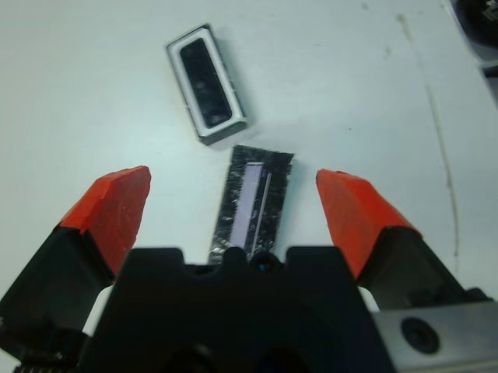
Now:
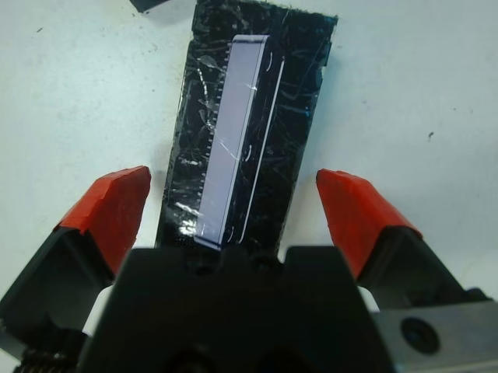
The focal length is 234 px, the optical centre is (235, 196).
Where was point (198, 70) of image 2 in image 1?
[231, 177]
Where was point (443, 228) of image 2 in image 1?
hidden
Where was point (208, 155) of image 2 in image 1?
[234, 215]
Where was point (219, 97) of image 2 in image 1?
[240, 188]
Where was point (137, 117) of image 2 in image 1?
[201, 194]
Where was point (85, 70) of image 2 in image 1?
[178, 172]
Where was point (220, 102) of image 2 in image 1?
[241, 190]
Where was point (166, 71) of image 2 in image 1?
[217, 172]
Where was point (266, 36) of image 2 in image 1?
[262, 163]
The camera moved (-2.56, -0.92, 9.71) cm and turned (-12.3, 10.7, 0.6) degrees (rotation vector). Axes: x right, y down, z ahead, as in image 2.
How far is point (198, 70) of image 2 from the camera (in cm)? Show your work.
Match in image 1: (231, 177)
Lens distortion: small
With the camera's turn undone = (231, 177) rotated by (12.3, -10.7, -0.6) degrees = (185, 124)
Shift in y = 124 - 70 = 54 px
Pixels from centre = 124 - 196 = -72 px
Depth = (focal length * move down - pixels from centre * move ahead) / shift = (234 * (-0.92) - (-72) * 9.71) / 54 = (-215.28 - (-699.12)) / 54 = 483.84 / 54 = 9.0 cm
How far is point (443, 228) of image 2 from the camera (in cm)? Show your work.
Match in image 1: hidden, so can't triangulate
Depth ≈ 12.2 cm
